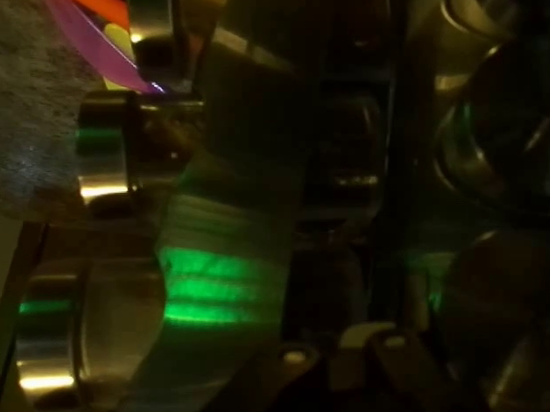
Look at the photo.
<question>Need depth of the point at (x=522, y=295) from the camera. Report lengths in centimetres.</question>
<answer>13.6 cm</answer>
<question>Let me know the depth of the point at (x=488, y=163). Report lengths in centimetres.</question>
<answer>15.7 cm</answer>
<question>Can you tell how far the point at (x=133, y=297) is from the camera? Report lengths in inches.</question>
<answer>7.9 in</answer>
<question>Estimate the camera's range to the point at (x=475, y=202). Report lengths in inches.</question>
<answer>6.5 in</answer>
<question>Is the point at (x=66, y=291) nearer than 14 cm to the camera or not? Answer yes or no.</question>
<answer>No</answer>
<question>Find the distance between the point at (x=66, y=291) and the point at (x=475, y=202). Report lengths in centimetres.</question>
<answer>12.1 cm</answer>
